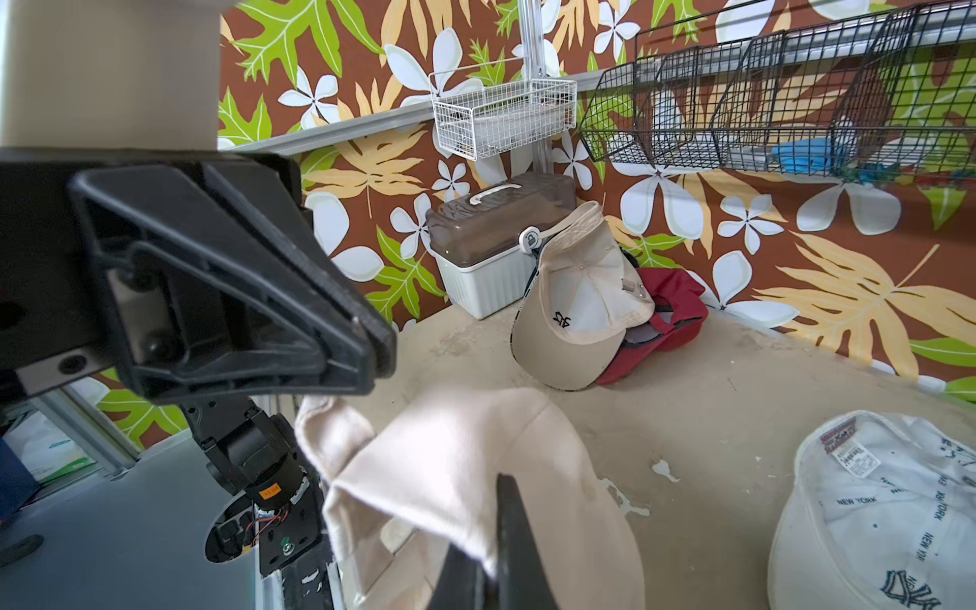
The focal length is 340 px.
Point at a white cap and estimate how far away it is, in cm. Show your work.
Pixel: (587, 299)
Edge pixels: (522, 366), (622, 253)
Size in the image = √((622 − 522)² + (366 − 253)²) = 151 px
True size ≈ 24.5 cm
Distance from the camera = focal length × true size / size in the image = 340 × 24.5 / 151 = 55.2 cm
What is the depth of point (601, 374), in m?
0.55
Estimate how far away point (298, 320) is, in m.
0.09
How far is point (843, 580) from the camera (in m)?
0.30
